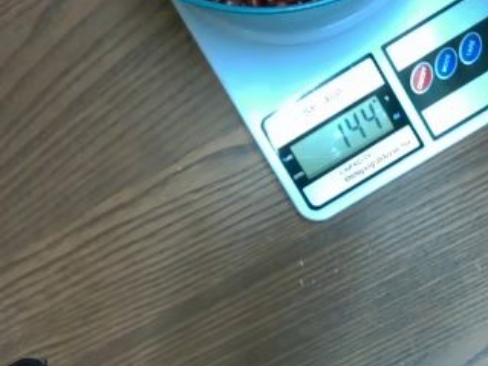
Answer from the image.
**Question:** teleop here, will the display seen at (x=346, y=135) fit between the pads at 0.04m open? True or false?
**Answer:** true

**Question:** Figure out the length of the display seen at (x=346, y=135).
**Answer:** 0.052m

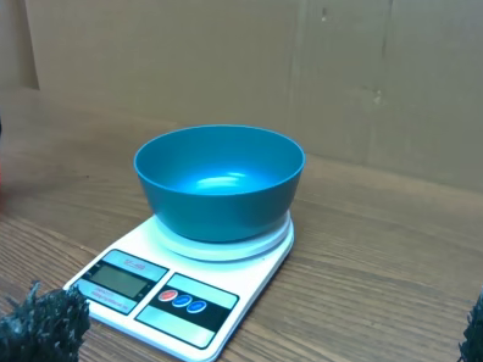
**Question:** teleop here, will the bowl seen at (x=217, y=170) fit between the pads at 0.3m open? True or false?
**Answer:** true

